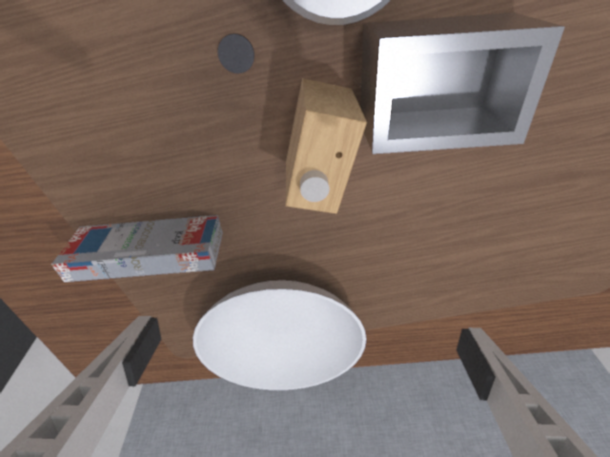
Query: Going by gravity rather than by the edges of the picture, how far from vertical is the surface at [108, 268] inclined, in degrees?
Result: 90
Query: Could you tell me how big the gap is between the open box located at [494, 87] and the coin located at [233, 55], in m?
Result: 0.07
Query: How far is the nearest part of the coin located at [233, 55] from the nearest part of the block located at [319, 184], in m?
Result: 0.03
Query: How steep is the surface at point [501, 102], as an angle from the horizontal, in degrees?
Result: 90
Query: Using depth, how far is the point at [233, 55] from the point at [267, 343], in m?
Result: 0.32
